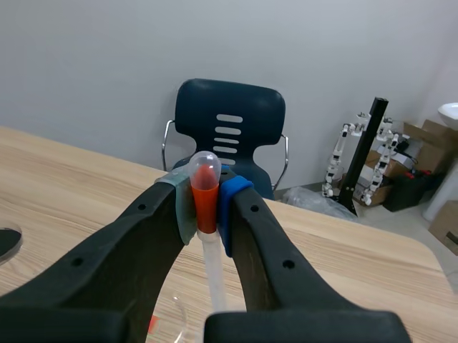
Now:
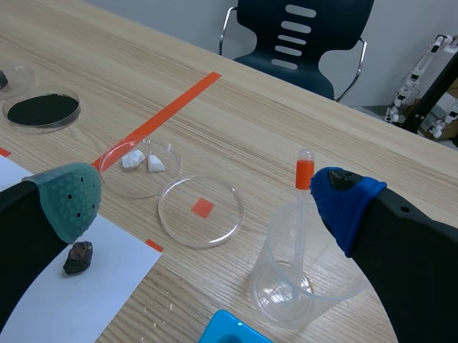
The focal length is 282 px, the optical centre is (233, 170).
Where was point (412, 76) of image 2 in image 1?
[334, 157]
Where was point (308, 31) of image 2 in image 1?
[239, 132]
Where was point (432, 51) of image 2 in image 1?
[343, 136]
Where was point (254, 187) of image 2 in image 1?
[196, 292]
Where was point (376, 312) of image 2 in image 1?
out of view
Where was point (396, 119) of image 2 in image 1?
[331, 193]
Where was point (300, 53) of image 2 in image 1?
[235, 150]
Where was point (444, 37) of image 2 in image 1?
[349, 125]
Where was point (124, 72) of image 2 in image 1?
[69, 197]
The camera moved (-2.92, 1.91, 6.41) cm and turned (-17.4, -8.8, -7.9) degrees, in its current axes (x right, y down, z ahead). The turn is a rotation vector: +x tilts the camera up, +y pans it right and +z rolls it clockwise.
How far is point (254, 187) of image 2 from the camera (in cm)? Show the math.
In image 1: (196, 292)
Lens distortion: small
Without the rotation = (196, 292) rotated by (17.4, 8.8, 7.9) degrees = (231, 196)
Disparity in x = 231 − 254 = -23 px
Pixels from centre = 231 − 233 = -2 px
Depth = (focal length × move right − pixels from centre × move ahead) ÷ disparity = (282 × (-2.92) − (-2) × 6.41) ÷ (-23) = (-823.44 − (-12.82)) ÷ (-23) = -810.62 ÷ (-23) = 35.2 cm
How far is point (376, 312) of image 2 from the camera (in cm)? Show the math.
In image 1: out of view, so can't triangulate
Depth ≈ 26.5 cm
